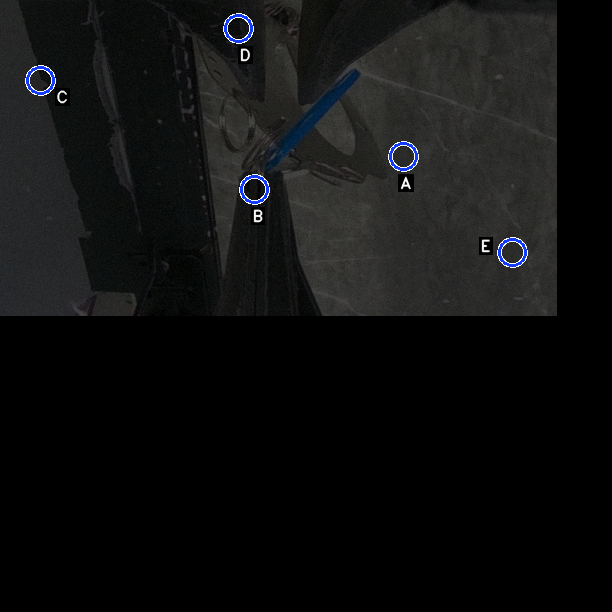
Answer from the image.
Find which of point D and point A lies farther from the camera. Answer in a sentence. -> Of point D and point A, the one sitting further away is point A.
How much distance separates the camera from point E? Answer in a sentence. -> Along the camera's viewing axis, point E is 17 inches out.
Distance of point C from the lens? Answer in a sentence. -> Looking through the camera, point C is about 14 inches away.
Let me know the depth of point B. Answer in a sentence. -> Point B lies at roughly 5 inches from the camera.
